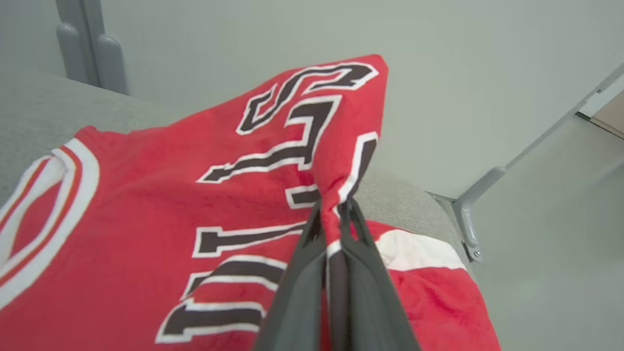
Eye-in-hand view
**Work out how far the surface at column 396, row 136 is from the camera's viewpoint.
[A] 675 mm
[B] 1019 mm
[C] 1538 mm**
A

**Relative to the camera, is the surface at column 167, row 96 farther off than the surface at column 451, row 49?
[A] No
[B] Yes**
B

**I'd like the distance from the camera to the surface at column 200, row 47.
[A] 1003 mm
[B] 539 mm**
B

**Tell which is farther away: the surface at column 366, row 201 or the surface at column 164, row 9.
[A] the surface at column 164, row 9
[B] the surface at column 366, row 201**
A

